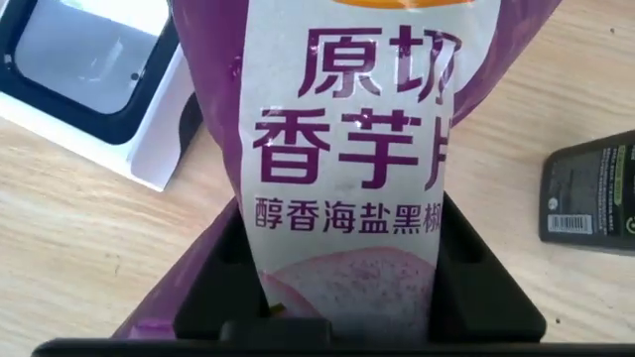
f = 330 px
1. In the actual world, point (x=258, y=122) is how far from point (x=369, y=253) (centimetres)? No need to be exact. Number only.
4
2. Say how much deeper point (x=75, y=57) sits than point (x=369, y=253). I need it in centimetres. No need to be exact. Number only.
8
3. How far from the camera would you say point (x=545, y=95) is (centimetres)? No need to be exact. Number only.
24
